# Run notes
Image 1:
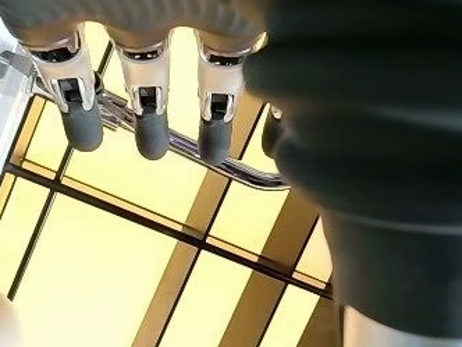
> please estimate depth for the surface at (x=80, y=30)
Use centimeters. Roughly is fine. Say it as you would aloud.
twelve centimetres
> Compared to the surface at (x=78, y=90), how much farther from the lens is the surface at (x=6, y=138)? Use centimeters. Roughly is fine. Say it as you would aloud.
forty-one centimetres
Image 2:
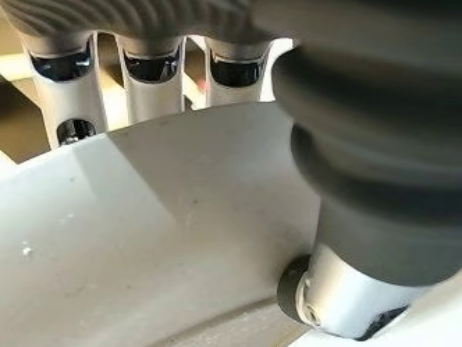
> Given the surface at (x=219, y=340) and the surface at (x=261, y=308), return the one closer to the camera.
the surface at (x=261, y=308)
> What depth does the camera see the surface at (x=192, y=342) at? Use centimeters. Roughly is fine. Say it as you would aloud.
fourteen centimetres
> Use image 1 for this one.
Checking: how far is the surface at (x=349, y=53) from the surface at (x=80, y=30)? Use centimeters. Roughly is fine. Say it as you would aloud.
nine centimetres
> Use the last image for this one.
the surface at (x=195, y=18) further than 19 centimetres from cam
no
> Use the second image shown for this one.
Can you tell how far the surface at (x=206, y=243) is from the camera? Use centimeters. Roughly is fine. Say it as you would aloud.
ten centimetres
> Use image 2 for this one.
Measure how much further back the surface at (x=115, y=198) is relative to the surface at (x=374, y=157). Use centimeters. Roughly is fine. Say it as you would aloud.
three centimetres
